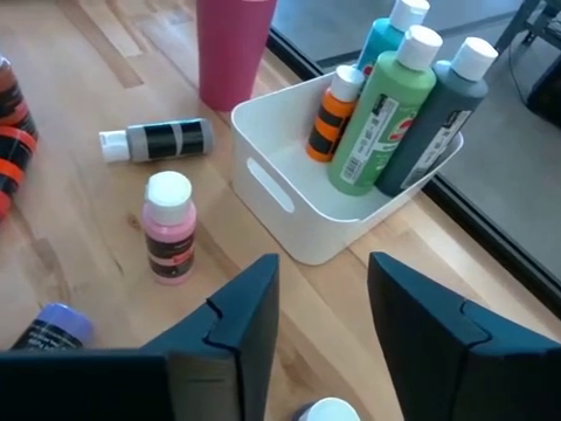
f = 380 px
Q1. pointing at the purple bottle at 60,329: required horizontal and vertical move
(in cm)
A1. left: 15 centimetres and down: 9 centimetres

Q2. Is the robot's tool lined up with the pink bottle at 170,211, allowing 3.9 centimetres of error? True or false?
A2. false

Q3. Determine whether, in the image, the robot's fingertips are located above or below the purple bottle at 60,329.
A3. above

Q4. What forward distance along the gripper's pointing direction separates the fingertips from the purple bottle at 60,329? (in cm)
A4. 9 centimetres

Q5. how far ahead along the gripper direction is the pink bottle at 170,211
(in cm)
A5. 11 centimetres

